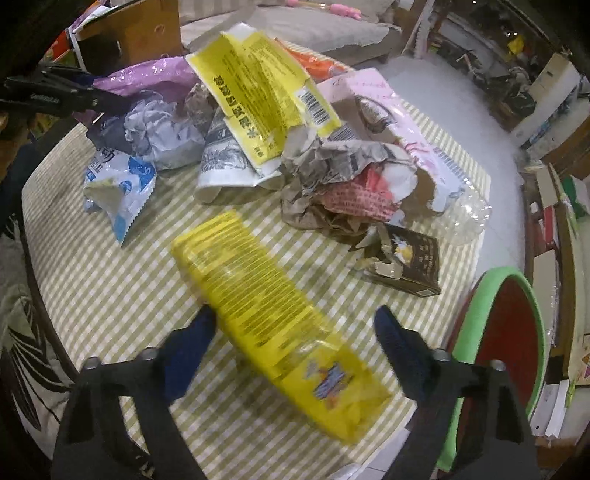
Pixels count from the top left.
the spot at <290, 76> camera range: 4 in.
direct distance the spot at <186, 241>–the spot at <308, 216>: 3 in.
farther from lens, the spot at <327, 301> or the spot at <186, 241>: The spot at <327, 301>.
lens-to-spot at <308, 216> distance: 6 in.
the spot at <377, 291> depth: 6 in.
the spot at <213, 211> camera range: 6 in.
